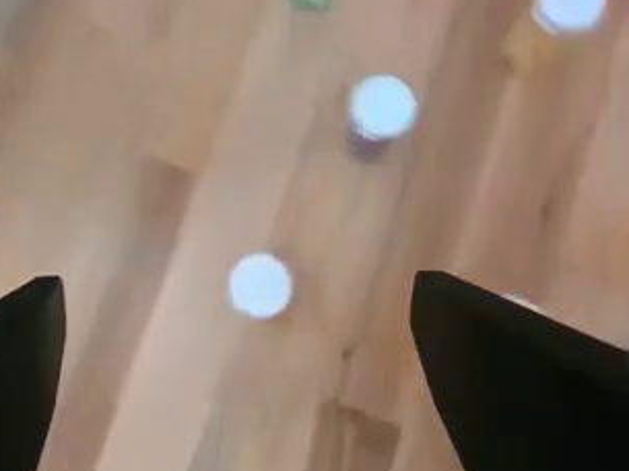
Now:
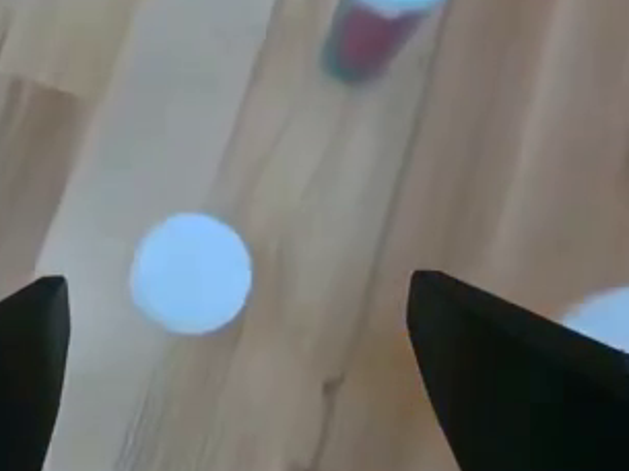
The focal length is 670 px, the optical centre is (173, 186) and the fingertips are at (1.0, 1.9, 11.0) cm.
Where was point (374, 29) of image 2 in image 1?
[368, 143]
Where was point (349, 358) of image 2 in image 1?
[359, 334]
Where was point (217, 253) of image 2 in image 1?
[277, 269]
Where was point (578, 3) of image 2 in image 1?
[516, 110]
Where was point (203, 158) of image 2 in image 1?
[269, 207]
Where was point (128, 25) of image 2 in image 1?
[220, 125]
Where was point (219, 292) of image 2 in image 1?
[275, 292]
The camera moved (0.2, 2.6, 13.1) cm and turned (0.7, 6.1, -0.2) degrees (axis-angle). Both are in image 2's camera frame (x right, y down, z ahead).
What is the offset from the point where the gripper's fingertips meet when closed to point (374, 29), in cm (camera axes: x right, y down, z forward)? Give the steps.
In image 1: (368, 143)
Lens distortion: small
With the camera's turn undone = (368, 143) rotated by (-0.7, -6.1, 0.2) degrees = (293, 153)
Shift in y = 153 - 29 = 124 px
Pixels from centre = 153 - 186 = -33 px
Depth = (focal length * move down - pixels from centre * move ahead) / shift = (670 * 2.6 - (-33) * 13.1) / 124 = (1742 - (-432.3)) / 124 = 2174.3 / 124 = 17.5 cm
Right of the camera = (x - centre x) * depth / focal length = (374 - 173) * 17.5 / 670 = 5.2 cm
Down from the camera = (y - centre y) * depth / focal length = (29 - 186) * 17.5 / 670 = -4.1 cm
From the fingertips = (right, down, depth) - fingertips = (5.2, -4.1, 17.5) - (1.0, 1.9, 11.0) = (4.2, -6.0, 6.5) cm
Between the fingers? no
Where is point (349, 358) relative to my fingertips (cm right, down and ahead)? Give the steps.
In image 1: (359, 334)
Lens distortion: small
With the camera's turn undone = (359, 334) rotated by (-0.7, -6.1, 0.2) degrees = (284, 340)
Shift in x = 284 - 349 = -65 px
Pixels from centre = 284 - 173 = 111 px
Depth = (focal length * move right - pixels from centre * move ahead) / shift = (670 * 0.2 - 111 * 13.1) / (-65) = (134 - 1454.1) / (-65) = -1320.1 / (-65) = 20.3 cm
Right of the camera = (x - centre x) * depth / focal length = (349 - 173) * 20.3 / 670 = 5.3 cm
Down from the camera = (y - centre y) * depth / focal length = (358 - 186) * 20.3 / 670 = 5.2 cm
From the fingertips = (right, down, depth) - fingertips = (5.3, 5.2, 20.3) - (1.0, 1.9, 11.0) = (4.3, 3.3, 9.3) cm
Between the fingers? no
